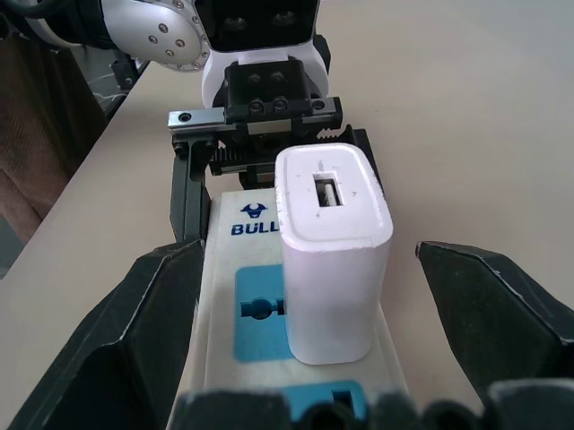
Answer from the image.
Give a pixel on the charger, and its distance along the optical axis in m. Write "skip" for anything that's not in the picture. Answer: (329, 261), 0.072m
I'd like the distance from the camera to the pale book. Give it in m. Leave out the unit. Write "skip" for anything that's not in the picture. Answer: skip
